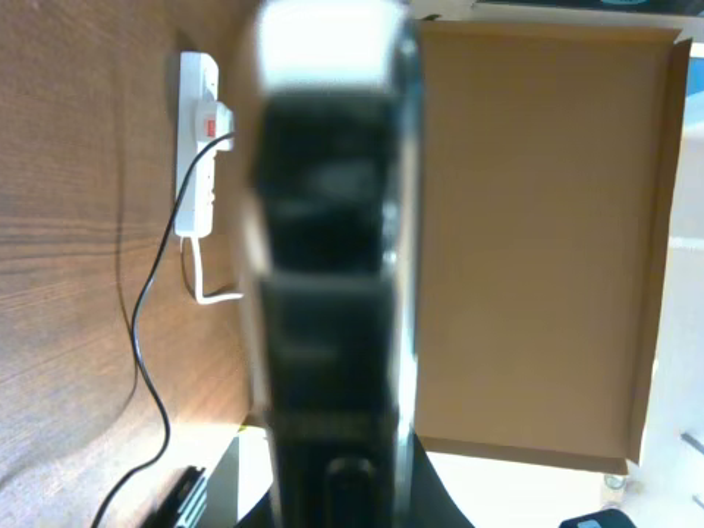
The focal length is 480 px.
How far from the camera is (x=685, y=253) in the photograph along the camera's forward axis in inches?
96.58

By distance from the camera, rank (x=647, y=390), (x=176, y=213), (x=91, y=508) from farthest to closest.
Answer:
(x=647, y=390) → (x=176, y=213) → (x=91, y=508)

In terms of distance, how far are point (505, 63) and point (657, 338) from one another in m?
0.599

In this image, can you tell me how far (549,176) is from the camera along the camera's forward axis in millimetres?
901

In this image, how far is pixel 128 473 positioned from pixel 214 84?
43.2cm

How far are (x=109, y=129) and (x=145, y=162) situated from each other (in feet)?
0.222

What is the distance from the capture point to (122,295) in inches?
17.56

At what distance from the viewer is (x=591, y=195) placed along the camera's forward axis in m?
0.894

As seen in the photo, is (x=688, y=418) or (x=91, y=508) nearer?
(x=91, y=508)

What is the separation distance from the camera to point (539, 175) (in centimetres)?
90.3

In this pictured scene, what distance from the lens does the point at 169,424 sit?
0.577 meters

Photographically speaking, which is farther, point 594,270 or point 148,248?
point 594,270

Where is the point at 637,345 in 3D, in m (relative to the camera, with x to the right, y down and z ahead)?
(0.553, 0.158, 0.898)

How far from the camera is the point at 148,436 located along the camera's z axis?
20.50 inches

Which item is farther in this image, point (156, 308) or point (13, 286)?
point (156, 308)

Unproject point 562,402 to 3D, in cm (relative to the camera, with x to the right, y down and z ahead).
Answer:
(41.4, 27.2, 91.8)

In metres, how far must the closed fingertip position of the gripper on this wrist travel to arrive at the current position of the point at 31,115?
0.333

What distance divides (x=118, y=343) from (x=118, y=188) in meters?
0.142

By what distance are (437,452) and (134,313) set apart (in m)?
0.684

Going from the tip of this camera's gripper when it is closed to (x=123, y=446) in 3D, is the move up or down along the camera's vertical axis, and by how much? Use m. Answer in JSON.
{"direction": "down", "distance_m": 0.144}

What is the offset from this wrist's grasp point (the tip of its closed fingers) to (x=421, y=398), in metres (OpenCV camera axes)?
(0.137, 0.233, 0.849)

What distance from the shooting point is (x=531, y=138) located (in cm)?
90.3

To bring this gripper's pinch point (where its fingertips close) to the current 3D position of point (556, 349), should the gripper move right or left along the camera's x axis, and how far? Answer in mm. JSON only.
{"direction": "right", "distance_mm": 396}

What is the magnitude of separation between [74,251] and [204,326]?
31.7cm

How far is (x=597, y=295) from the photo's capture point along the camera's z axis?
35.40 inches

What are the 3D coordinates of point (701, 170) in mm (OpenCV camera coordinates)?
(1823, -486, 2395)

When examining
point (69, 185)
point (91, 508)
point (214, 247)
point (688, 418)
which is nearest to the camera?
point (69, 185)
